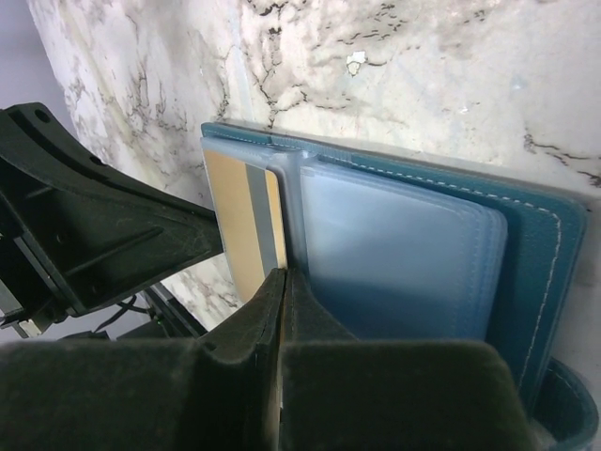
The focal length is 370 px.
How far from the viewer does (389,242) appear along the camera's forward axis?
0.105m

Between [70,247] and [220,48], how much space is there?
0.116 meters

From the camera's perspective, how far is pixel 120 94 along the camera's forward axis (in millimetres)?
293

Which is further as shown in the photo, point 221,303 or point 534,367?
point 221,303

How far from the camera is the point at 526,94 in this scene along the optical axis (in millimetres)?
72

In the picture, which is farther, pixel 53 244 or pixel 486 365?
pixel 53 244

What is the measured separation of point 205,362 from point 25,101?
0.679 m

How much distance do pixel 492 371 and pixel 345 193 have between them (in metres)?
0.085

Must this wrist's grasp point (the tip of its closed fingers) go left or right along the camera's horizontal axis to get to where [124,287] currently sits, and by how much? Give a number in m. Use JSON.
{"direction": "left", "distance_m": 0.085}

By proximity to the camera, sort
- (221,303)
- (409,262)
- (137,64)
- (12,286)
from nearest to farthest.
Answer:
(409,262) < (12,286) < (137,64) < (221,303)

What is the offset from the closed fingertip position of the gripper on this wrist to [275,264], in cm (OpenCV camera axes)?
(-0.5, -0.4, 0.5)

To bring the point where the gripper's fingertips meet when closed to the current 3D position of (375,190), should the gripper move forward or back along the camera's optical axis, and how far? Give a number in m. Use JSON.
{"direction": "back", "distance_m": 0.045}

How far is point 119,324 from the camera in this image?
47.6 centimetres

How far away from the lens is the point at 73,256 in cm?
17.6

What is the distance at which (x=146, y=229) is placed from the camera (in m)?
0.183

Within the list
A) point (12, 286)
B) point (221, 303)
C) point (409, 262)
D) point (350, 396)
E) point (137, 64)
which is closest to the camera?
point (350, 396)

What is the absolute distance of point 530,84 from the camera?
0.232 feet

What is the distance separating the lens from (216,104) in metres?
0.173

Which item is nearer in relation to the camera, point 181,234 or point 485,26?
point 485,26

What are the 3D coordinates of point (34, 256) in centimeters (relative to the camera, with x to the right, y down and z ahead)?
(-12.4, 1.4, 16.8)

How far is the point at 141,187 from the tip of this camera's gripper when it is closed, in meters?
0.095

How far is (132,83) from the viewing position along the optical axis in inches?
10.12

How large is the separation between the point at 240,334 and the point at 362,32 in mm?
82

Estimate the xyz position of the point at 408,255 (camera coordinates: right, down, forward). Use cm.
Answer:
(2.9, 0.8, 10.1)

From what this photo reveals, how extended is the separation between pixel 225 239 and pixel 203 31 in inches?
3.76

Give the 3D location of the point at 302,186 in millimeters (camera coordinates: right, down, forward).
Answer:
(0, -14, 129)
